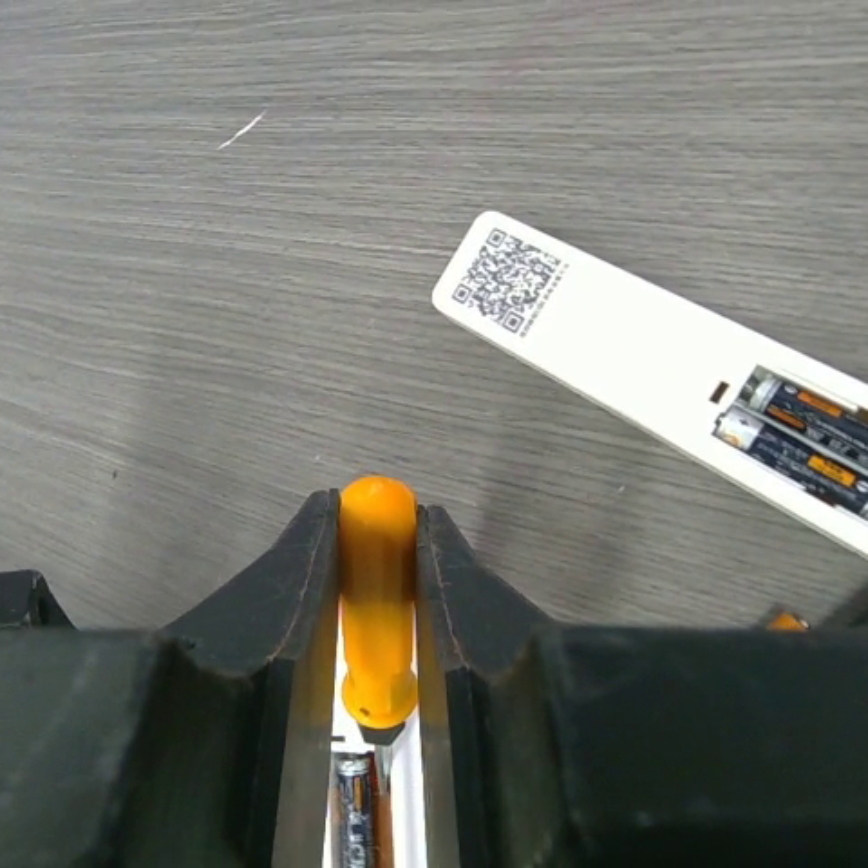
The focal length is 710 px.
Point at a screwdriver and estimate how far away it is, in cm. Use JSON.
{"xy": [378, 505], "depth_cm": 12.8}
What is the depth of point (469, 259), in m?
0.218
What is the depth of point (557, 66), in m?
0.237
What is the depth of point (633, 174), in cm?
22.0
